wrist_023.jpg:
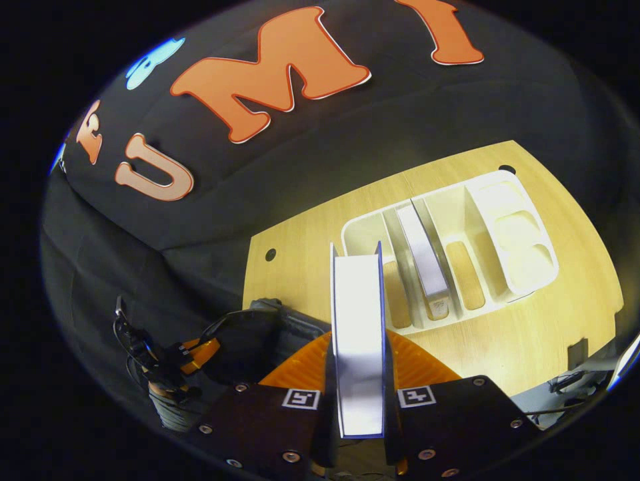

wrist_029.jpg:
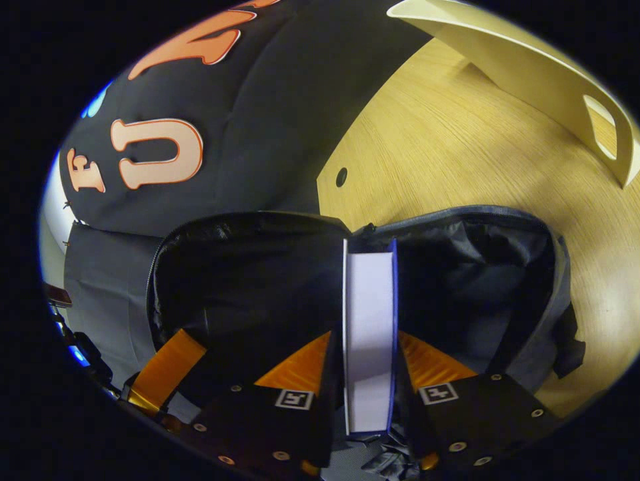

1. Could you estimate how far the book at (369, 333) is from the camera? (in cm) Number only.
11.3
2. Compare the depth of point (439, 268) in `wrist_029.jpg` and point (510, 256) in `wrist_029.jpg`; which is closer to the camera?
point (510, 256) in `wrist_029.jpg`
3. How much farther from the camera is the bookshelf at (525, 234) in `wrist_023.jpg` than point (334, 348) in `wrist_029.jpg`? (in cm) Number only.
10.3
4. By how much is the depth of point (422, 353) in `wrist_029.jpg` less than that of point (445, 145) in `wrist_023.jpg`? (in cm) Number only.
40.4
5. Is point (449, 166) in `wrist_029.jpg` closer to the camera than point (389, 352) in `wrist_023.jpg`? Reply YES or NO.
NO
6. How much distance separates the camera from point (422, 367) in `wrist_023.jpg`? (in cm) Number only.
8.1
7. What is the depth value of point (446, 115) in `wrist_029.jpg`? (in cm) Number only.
22.2
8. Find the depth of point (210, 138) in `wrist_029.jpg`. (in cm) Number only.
44.2
